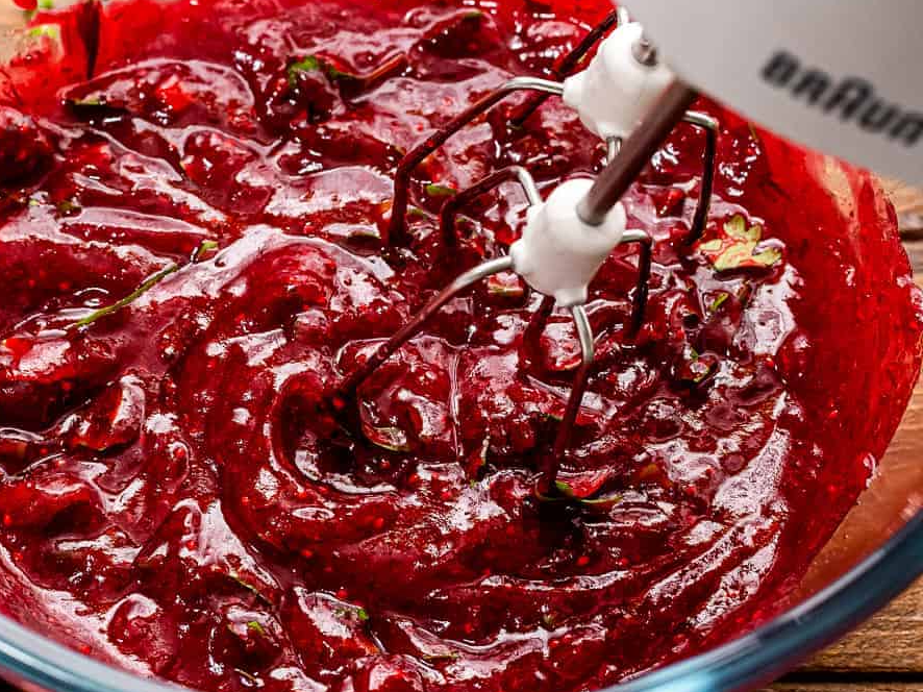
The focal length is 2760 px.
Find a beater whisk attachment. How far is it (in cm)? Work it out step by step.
Location: (574, 203)
Edges: (355, 391), (649, 42)
Size in the image = √((649 - 355)² + (391 - 42)²) = 456 px
Physical size ≈ 7.7 cm
Distance = focal length × physical size / size in the image = 2760 × 7.7 / 456 = 46.6 cm
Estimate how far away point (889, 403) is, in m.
0.511
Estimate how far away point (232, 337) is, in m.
0.522
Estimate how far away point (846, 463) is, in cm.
50.8
